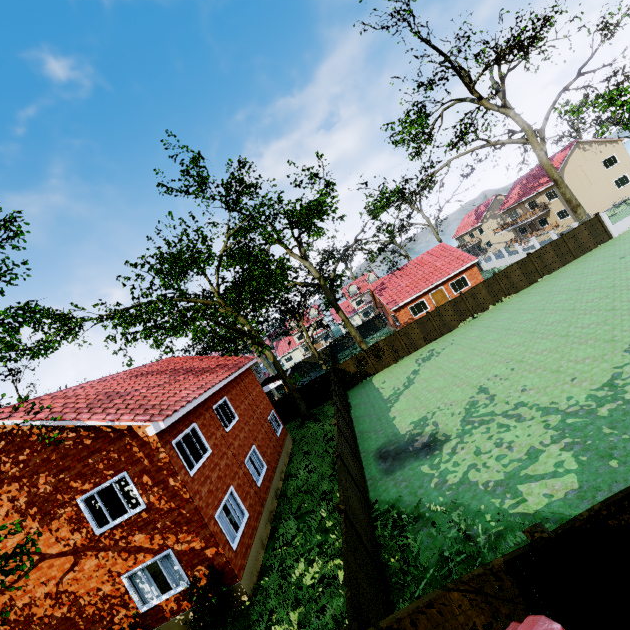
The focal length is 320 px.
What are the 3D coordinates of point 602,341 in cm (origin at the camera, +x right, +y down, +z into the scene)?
(1227, 114, 1371)

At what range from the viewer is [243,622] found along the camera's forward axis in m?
9.88

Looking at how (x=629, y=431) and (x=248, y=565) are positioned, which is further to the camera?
(x=248, y=565)

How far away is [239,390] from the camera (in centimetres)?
1946

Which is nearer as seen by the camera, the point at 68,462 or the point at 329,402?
the point at 68,462

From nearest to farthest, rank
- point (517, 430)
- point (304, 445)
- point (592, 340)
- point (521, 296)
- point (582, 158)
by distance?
point (517, 430), point (592, 340), point (304, 445), point (521, 296), point (582, 158)

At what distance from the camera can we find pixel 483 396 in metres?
14.9

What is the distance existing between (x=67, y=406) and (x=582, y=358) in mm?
20366

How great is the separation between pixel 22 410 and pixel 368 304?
203 ft

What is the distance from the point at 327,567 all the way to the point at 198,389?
8.39 metres

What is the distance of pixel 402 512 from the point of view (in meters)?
10.8

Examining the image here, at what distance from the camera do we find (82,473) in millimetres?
10870

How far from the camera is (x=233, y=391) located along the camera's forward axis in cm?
1856

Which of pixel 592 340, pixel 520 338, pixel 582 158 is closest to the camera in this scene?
pixel 592 340

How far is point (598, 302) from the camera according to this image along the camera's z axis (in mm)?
17409

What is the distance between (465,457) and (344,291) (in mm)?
62471

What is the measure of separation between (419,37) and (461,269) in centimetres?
2404

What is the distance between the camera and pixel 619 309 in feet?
50.7

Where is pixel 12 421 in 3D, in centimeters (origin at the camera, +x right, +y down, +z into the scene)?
(-1006, 355, 1063)

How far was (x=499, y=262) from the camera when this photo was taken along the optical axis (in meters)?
45.2

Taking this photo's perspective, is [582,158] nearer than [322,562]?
No

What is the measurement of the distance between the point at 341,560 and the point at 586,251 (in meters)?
31.2

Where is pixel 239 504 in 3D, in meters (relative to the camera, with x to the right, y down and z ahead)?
(-3.09, 7.75, 13.10)
